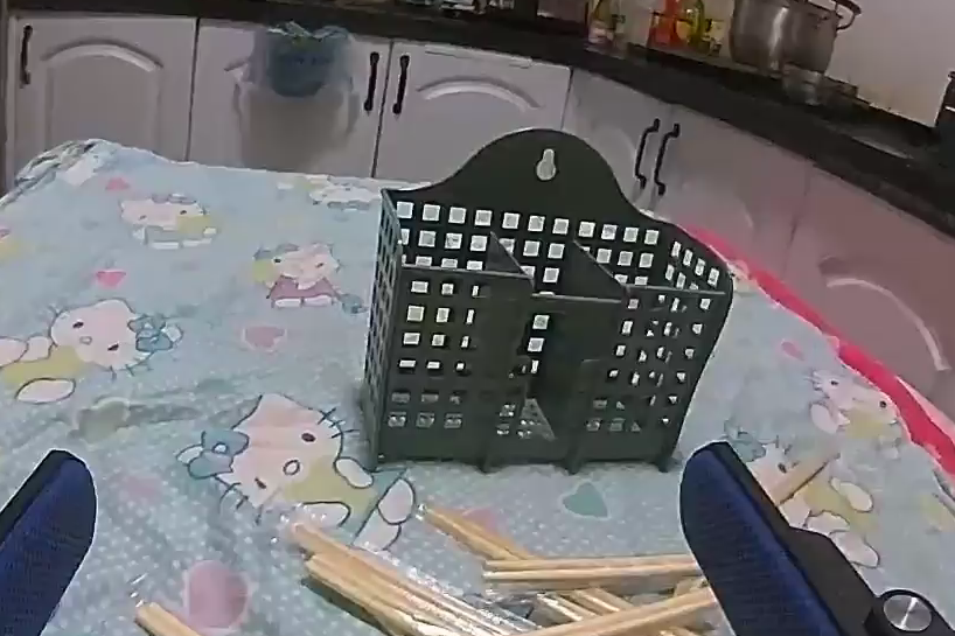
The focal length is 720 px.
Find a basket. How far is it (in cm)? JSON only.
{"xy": [543, 321], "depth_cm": 34.0}
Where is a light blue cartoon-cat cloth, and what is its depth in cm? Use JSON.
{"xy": [167, 321], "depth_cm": 45.7}
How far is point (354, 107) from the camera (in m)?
1.52
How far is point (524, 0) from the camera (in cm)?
189.6
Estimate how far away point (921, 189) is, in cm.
58.2
